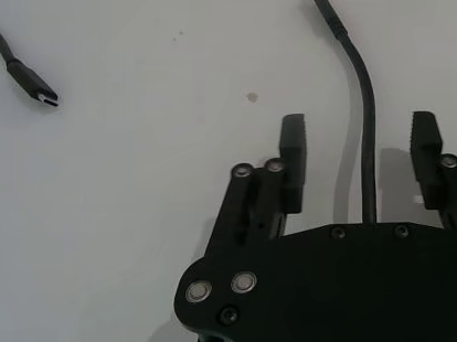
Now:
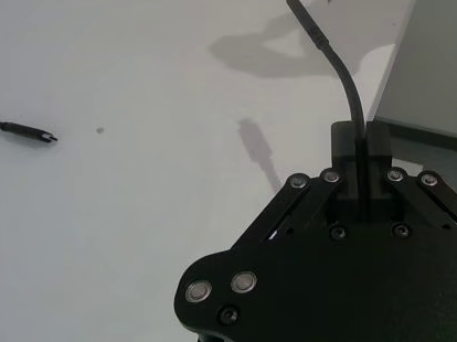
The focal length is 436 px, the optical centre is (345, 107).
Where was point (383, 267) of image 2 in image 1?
on the gripper
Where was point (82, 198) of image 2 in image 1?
hidden
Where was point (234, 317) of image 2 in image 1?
on the gripper
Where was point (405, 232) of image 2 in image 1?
on the gripper
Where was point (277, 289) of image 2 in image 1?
on the gripper
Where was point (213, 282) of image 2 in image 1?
on the gripper
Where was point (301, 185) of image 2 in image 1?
on the gripper
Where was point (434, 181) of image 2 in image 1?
on the gripper
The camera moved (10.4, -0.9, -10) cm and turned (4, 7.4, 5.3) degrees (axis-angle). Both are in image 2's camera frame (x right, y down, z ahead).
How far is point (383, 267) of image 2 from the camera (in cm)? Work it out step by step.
Match in image 1: it moves with the camera, so can't triangulate
Depth by eye ≈ 10.6 cm
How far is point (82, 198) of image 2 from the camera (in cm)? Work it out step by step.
Match in image 1: hidden, so can't triangulate
Depth by eye ≈ 27.1 cm
